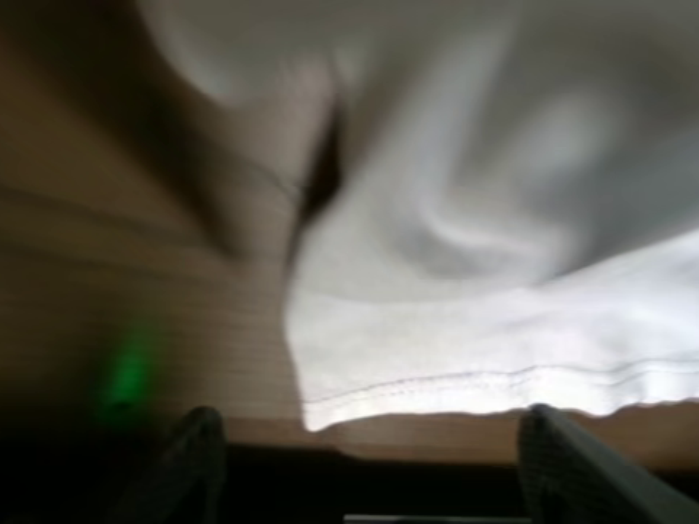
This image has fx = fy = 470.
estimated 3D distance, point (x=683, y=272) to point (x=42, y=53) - 13.5 centimetres
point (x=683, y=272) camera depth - 10.8 centimetres
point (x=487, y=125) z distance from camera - 8.1 centimetres
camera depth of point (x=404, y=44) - 7.1 centimetres
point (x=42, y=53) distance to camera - 7.3 centimetres
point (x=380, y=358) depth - 13.6 centimetres
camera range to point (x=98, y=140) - 8.4 centimetres
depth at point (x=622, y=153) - 8.4 centimetres
